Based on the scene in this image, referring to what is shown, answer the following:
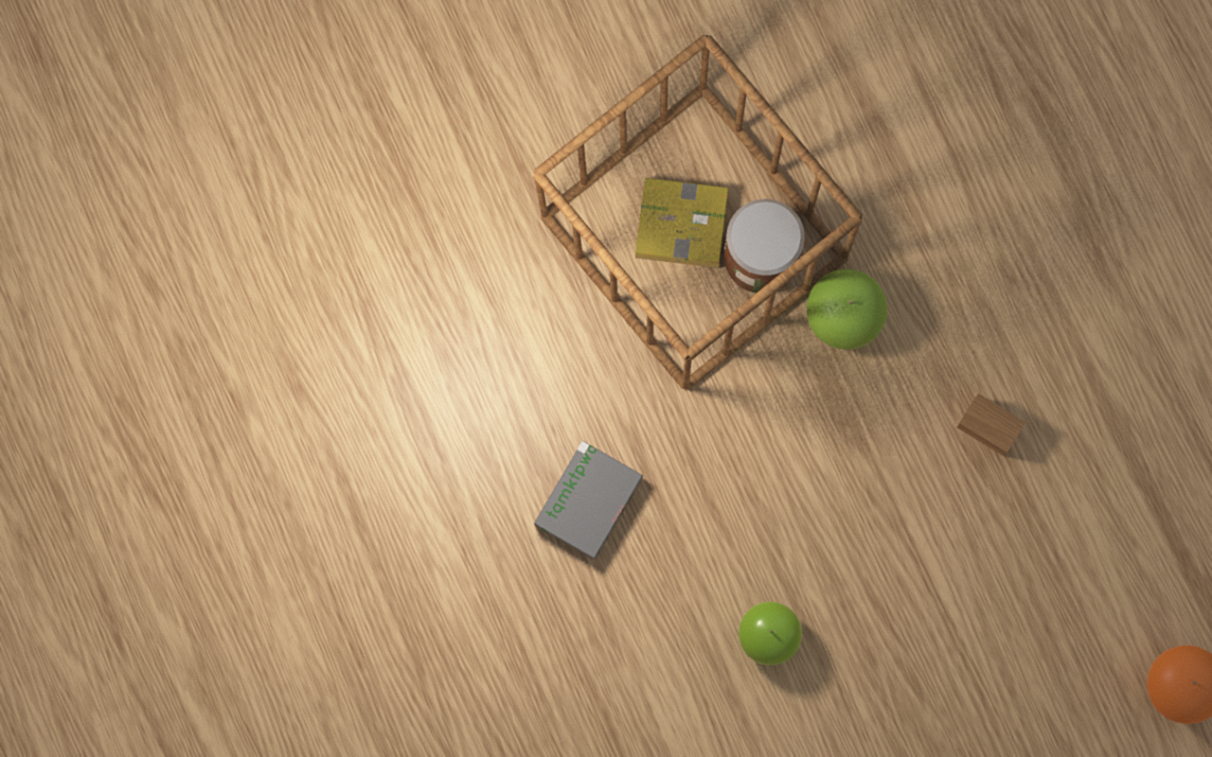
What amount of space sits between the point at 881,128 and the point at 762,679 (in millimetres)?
559

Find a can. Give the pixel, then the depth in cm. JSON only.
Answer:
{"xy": [762, 243], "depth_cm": 281.1}

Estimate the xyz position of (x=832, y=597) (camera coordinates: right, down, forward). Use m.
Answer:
(0.220, 0.213, 2.872)

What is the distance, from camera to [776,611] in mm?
2820

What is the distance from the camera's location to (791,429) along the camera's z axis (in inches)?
114.03

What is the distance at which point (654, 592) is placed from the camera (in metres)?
2.875

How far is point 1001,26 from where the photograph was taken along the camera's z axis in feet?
9.684

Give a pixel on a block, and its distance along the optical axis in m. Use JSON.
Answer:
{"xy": [990, 425], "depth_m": 2.862}

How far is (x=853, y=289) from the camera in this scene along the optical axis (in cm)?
284.4

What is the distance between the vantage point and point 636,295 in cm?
271.2

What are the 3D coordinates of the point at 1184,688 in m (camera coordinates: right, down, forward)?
(0.544, 0.292, 2.787)

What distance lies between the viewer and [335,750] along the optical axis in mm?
2857

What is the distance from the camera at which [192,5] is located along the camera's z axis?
116.81 inches

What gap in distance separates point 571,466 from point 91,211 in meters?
0.544

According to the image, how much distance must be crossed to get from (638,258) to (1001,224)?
0.359m

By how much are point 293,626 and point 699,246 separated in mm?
542
